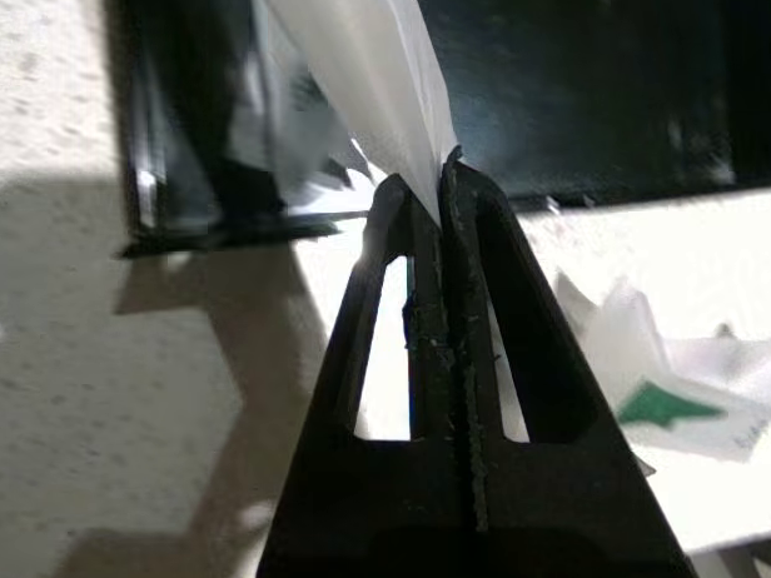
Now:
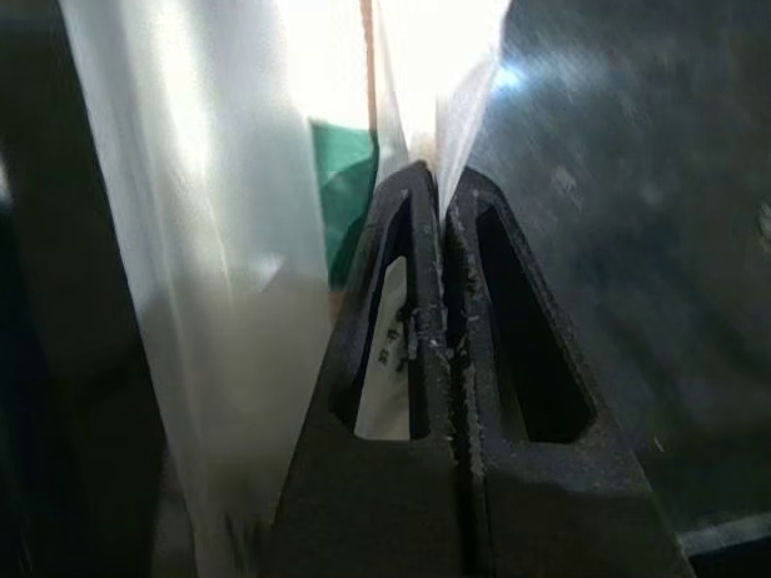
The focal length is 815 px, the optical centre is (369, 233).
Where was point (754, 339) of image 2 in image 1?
[594, 66]
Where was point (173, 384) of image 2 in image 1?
[247, 30]
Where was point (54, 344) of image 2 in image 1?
[173, 11]
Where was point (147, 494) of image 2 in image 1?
[218, 111]
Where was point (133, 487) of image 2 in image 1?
[210, 105]
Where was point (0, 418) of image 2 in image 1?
[134, 51]
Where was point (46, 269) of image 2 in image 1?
out of view
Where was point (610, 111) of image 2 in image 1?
out of view
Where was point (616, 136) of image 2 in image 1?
out of view
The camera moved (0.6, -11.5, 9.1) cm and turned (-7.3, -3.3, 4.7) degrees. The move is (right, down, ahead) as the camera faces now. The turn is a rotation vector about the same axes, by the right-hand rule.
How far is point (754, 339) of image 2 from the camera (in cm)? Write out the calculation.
Match in image 1: (594, 66)
Lens distortion: small
Corrected for the turn = (594, 66) rotated by (7.3, 3.3, -4.7) degrees = (635, -71)
Disparity in y = -71 - 339 = -410 px
Pixels from centre = -71 - 233 = -304 px
Depth = (focal length * move down - pixels from centre * move ahead) / disparity = (815 * (-11.5) - (-304) * 9.1) / (-410) = (-9372.5 - (-2766.4)) / (-410) = -6606.1 / (-410) = 16.1 cm
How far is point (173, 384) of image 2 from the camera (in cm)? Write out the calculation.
Match in image 1: (247, 30)
Lens distortion: small
Corrected for the turn = (247, 30) rotated by (7.3, 3.3, -4.7) degrees = (270, -73)
Disparity in y = -73 - 384 = -457 px
Pixels from centre = -73 - 233 = -306 px
Depth = (focal length * move down - pixels from centre * move ahead) / disparity = (815 * (-11.5) - (-306) * 9.1) / (-457) = (-9372.5 - (-2784.6)) / (-457) = -6587.9 / (-457) = 14.4 cm
